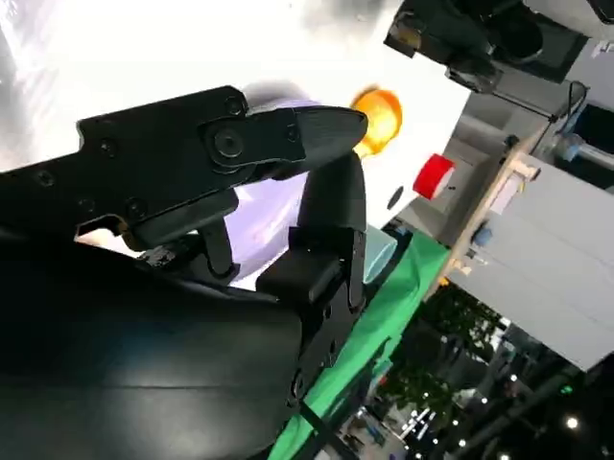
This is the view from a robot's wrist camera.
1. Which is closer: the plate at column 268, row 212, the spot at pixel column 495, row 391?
The plate at column 268, row 212 is nearer the lens.
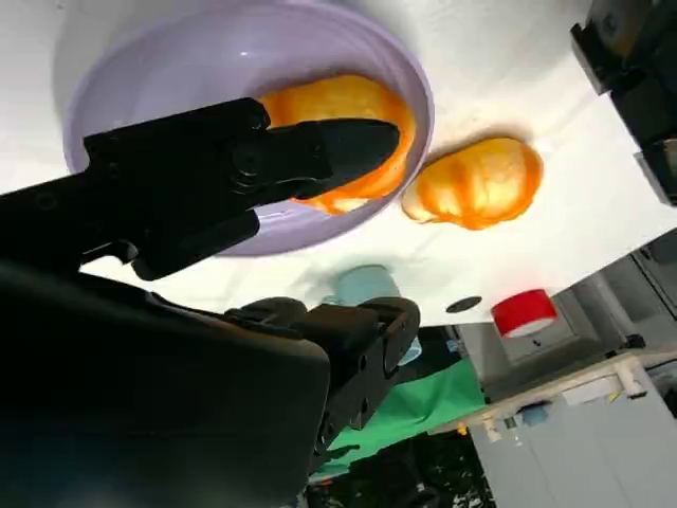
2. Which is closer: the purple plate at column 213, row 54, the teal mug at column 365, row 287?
The purple plate is nearer the lens.
